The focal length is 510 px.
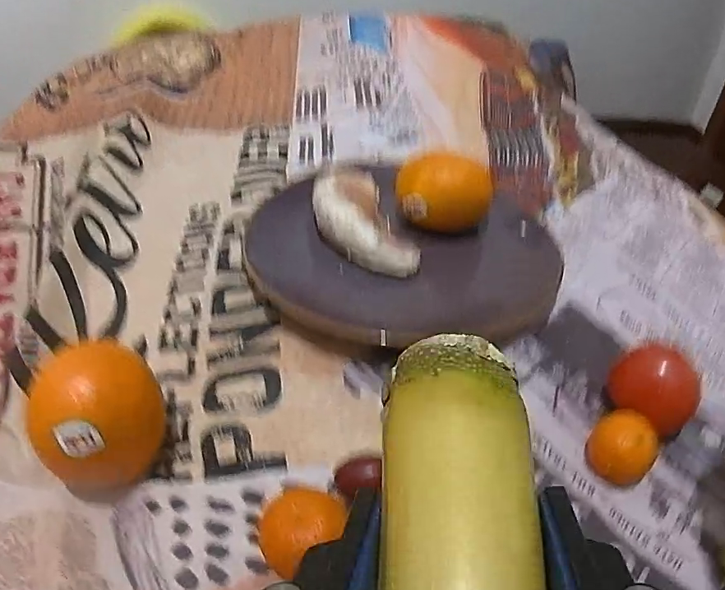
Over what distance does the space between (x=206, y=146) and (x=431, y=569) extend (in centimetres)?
40.7

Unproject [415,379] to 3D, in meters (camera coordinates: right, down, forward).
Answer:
(0.012, 0.020, 0.118)

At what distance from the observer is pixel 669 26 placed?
147.7cm

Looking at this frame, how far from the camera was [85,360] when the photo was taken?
18.7 cm

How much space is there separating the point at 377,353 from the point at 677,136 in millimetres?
2264

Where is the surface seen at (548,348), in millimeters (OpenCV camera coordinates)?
(101, 28, 260)

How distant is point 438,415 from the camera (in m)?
0.108

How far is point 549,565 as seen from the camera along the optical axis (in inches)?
3.25

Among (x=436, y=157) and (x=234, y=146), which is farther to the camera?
(x=234, y=146)

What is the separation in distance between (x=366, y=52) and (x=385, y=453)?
20.31 inches

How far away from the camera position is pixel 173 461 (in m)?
0.213

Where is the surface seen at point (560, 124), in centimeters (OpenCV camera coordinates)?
(19.0, -17.8, 46.3)

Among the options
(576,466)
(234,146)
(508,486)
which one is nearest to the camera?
(508,486)

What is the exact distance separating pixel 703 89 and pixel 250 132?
2181 mm

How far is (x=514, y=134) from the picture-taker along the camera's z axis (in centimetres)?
44.1

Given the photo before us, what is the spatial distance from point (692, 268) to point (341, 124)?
0.318 meters

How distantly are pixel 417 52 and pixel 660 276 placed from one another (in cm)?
37.0

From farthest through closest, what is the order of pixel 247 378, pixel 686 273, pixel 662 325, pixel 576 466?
pixel 686 273 > pixel 662 325 > pixel 247 378 > pixel 576 466

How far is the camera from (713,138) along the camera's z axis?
69.36 inches

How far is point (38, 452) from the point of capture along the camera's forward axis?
0.569ft

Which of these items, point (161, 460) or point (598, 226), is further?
point (598, 226)

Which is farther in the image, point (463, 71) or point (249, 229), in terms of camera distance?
point (463, 71)

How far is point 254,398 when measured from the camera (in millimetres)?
235
